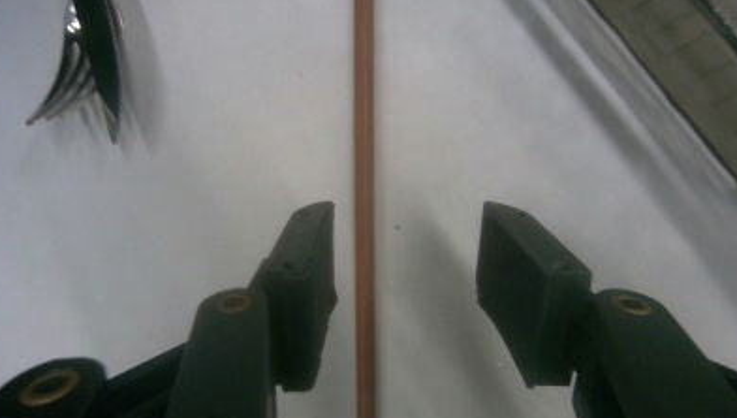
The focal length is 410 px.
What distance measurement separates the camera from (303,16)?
5.98 inches

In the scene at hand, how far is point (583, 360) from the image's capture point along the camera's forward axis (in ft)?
0.22

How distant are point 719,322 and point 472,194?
0.269 feet

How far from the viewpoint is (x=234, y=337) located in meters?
0.06

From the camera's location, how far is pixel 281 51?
0.15 metres

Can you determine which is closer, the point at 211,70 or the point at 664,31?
the point at 664,31

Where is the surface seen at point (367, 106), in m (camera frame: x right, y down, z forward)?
(0.000, -0.036, 0.143)

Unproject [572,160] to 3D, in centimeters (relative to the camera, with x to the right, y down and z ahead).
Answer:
(6.7, -1.6, 13.4)

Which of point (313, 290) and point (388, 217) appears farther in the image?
point (388, 217)

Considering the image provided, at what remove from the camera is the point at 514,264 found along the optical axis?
8.1 centimetres

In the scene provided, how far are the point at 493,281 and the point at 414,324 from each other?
0.150ft

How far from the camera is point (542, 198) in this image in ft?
0.44

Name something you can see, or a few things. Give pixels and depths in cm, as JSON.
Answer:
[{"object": "loose chopstick", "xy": [363, 121], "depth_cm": 14.2}]

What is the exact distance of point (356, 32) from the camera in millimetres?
148

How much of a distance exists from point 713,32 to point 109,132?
0.605 ft

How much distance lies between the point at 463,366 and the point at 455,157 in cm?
6.7

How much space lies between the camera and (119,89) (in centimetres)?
14.1

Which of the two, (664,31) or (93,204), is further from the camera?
(93,204)
